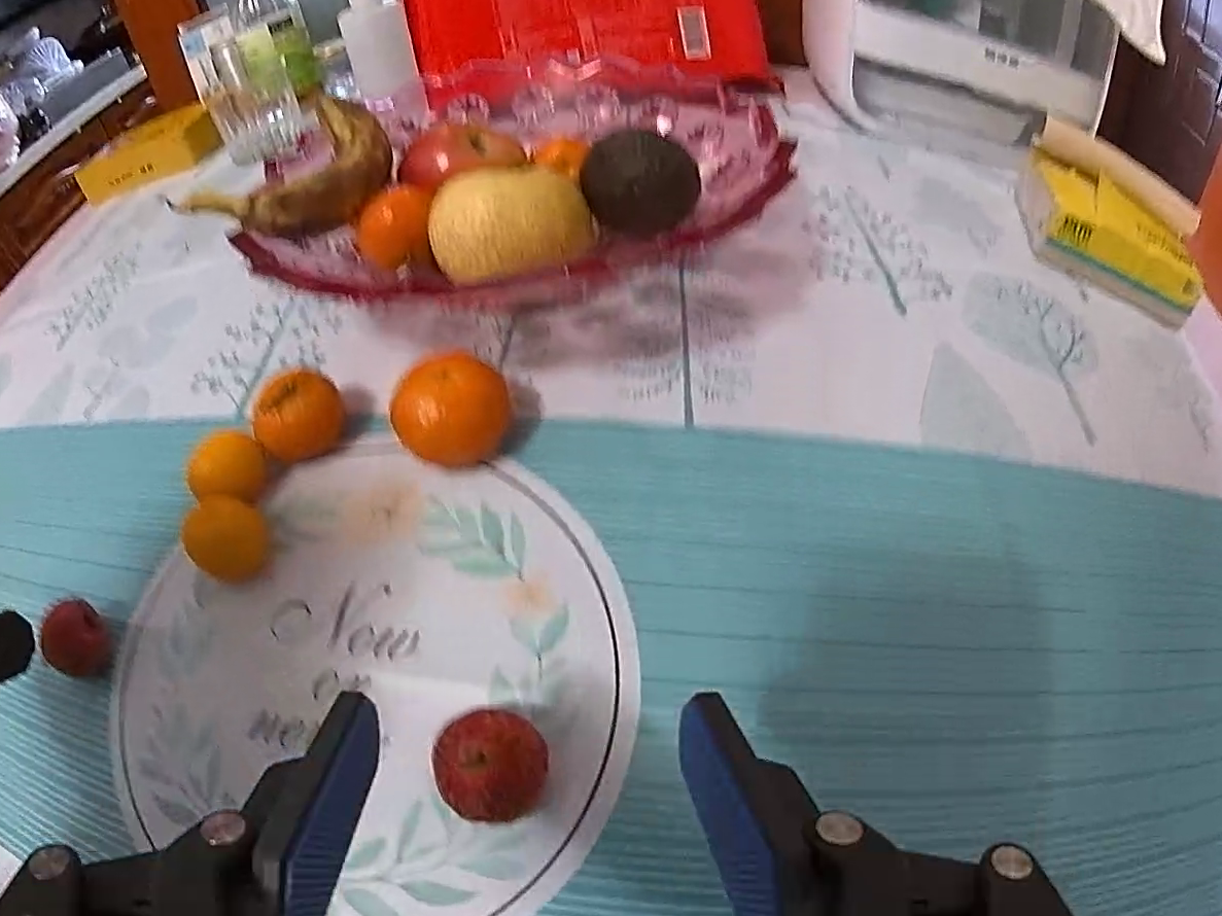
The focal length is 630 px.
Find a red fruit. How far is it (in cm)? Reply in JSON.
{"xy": [488, 753], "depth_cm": 16.0}
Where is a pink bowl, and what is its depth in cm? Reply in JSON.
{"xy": [734, 140], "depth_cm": 26.5}
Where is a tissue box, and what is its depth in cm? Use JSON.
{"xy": [179, 140], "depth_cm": 46.9}
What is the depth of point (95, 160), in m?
0.498
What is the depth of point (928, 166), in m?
0.338
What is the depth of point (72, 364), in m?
0.341
